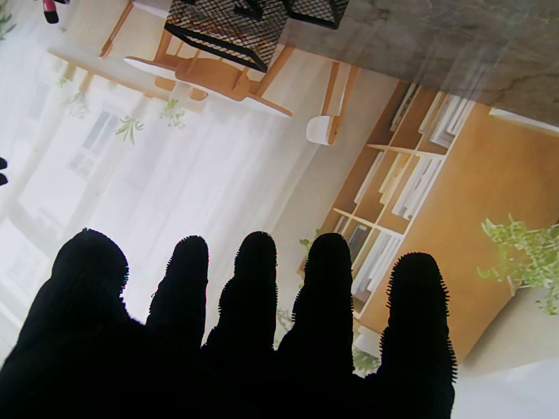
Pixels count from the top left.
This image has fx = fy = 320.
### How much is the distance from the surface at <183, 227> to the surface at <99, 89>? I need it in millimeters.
403mm

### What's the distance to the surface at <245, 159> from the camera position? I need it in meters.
0.548m

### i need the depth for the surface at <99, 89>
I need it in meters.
0.679m

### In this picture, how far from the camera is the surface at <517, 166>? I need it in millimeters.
473mm

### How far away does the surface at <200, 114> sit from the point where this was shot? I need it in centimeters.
57.7cm

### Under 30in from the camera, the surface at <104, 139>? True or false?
true

